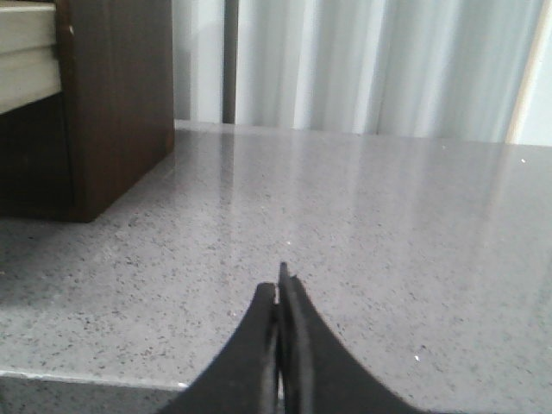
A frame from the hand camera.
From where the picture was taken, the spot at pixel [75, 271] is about 30.8 centimetres away.
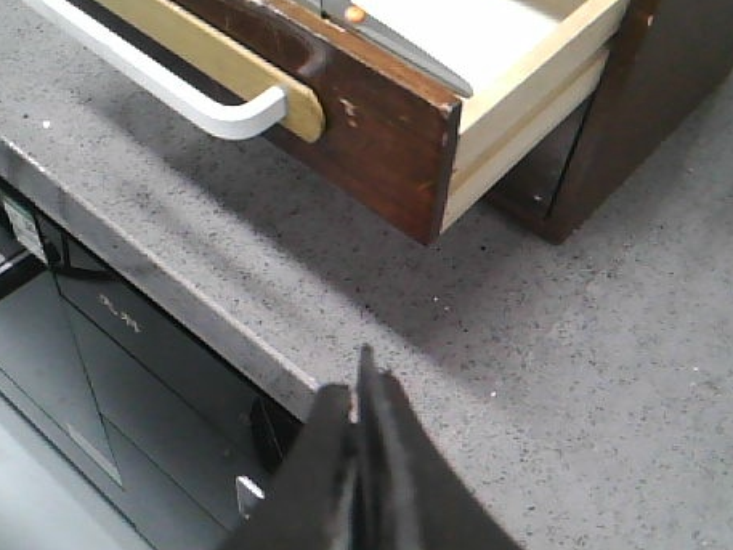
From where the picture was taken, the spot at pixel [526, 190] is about 46.9 centimetres away.
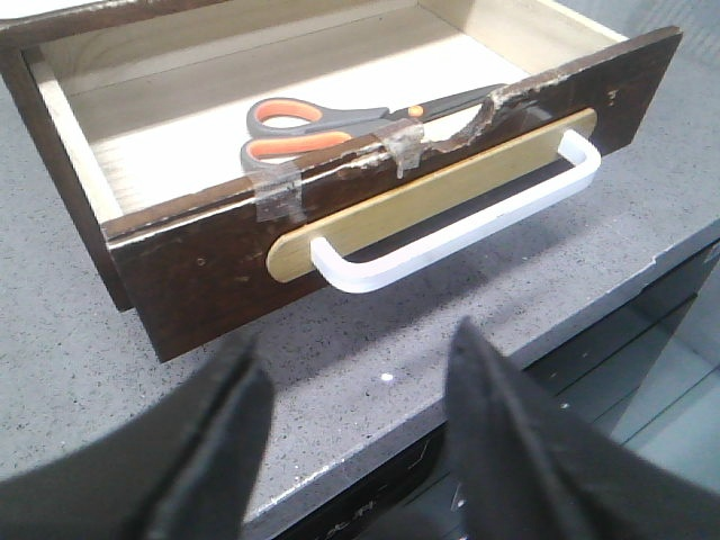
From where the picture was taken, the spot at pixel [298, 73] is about 40.0 centimetres away.
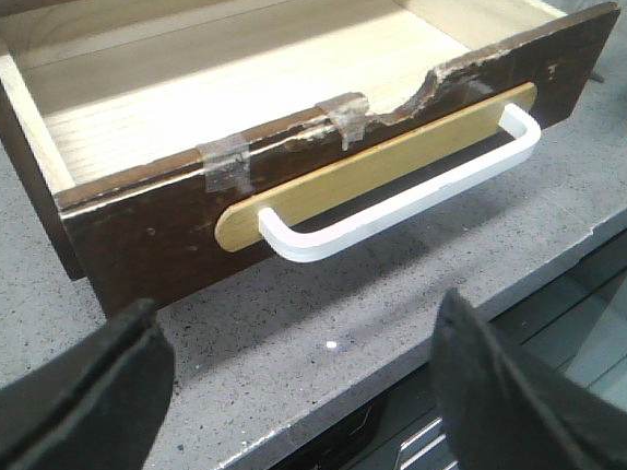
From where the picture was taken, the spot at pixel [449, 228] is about 44.1 centimetres away.
